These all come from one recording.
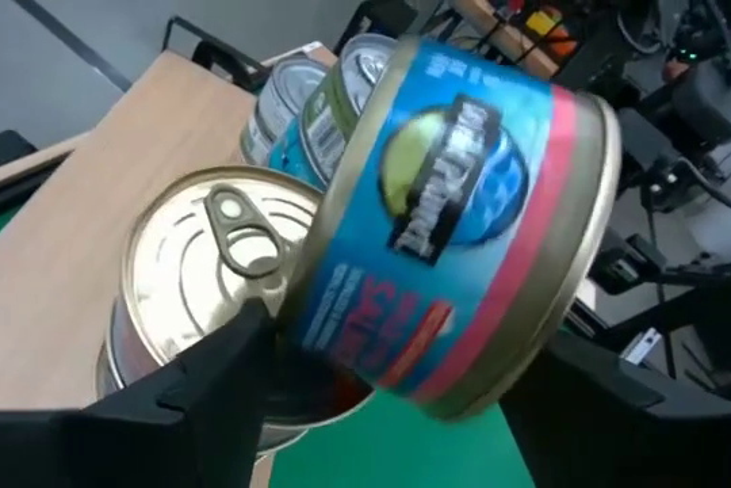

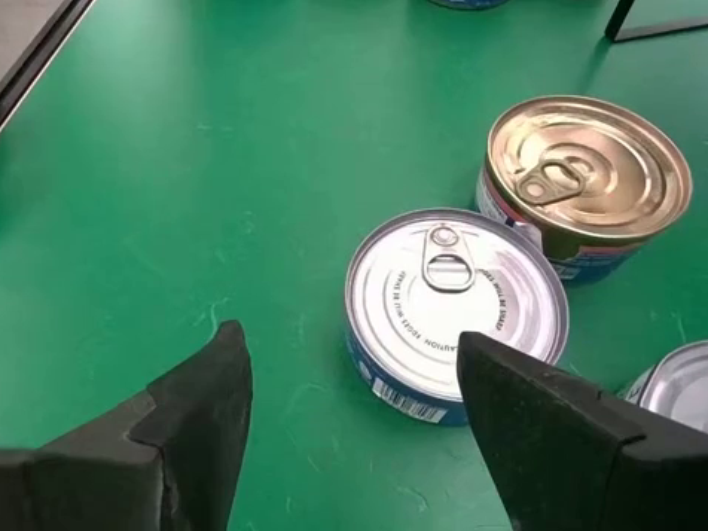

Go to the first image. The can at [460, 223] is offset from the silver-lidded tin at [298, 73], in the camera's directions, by 5 centimeters right, 13 centimeters down and 25 centimeters back.
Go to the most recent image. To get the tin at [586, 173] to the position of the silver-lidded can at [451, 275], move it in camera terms 6 centimeters left, 4 centimeters down and 1 centimeter back.
